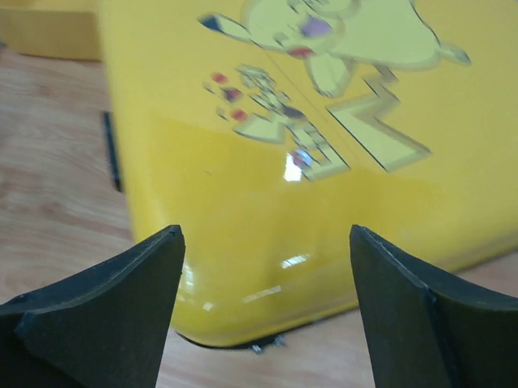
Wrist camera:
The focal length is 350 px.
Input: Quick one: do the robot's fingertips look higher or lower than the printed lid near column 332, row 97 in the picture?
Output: Lower.
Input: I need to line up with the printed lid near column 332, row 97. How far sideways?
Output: 2.2 inches to the right.
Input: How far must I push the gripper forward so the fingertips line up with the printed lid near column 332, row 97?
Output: Approximately 5.8 inches.
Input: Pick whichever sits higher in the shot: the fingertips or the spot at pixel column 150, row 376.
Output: The fingertips.
